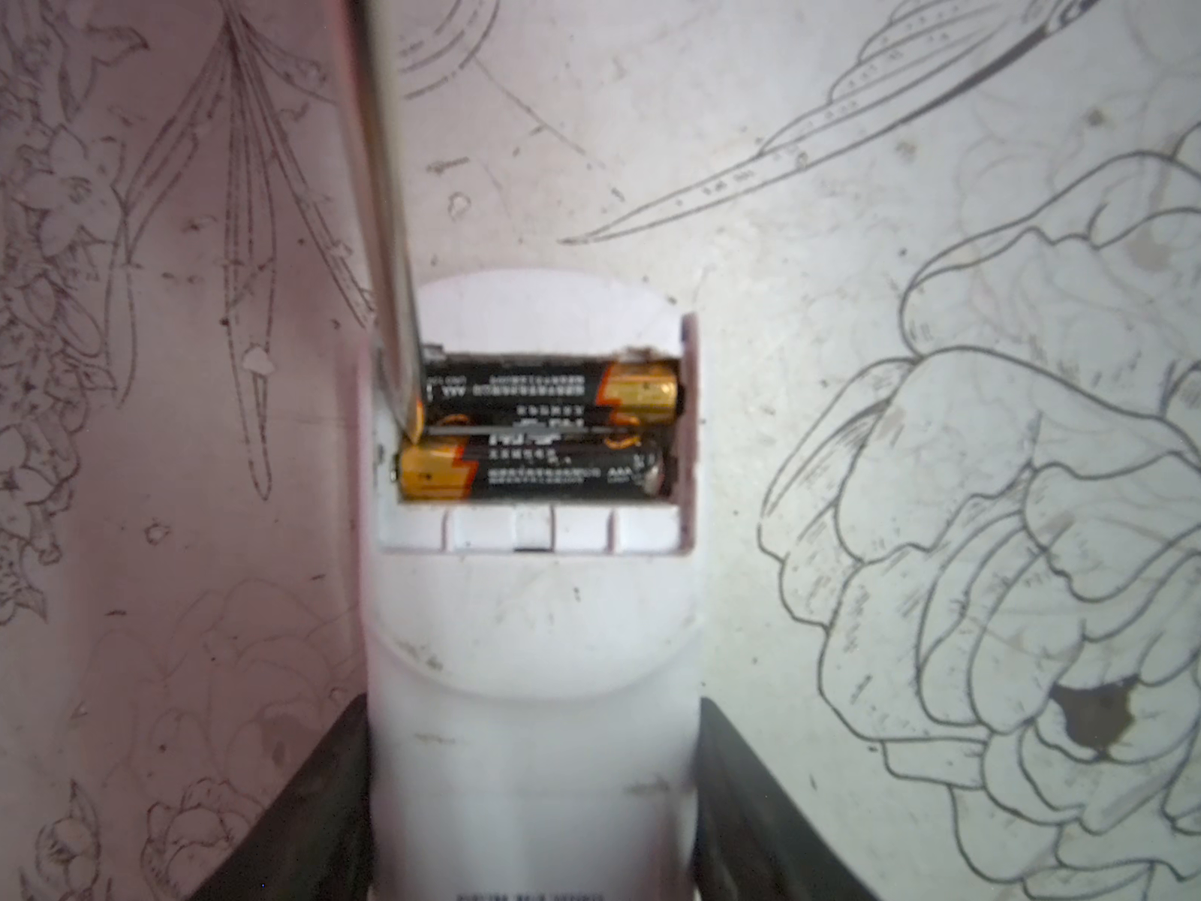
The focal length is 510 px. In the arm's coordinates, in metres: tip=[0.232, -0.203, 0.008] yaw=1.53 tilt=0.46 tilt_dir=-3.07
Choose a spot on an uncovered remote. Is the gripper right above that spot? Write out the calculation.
Uncovered remote: pixel (534, 609)
Spot straight below the gripper: (527, 733)
Gap right in the image ~ 0.002 m
Gap up in the image ~ 0.027 m
Image right, in the arm's axes = (cos(yaw), sin(yaw)) = (cos(1.53), sin(1.53)) = (0.041, 0.999)
Image up, in the arm's axes = (-sin(yaw), cos(yaw)) = (-0.999, 0.041)
Move = gap right * image right + gap up * image up = 0.002 * (0.041, 0.999) + 0.027 * (-0.999, 0.041) = (-0.027, 0.003) m
Goal = tip + move = (0.232, -0.203) + (-0.027, 0.003) = (0.205, -0.200) m
Distance to move = sqrt((-0.027)**2 + 0.003**2) = 0.027 m
Lined up (within 0.02 m)? 0.027 >= 0.02, so no
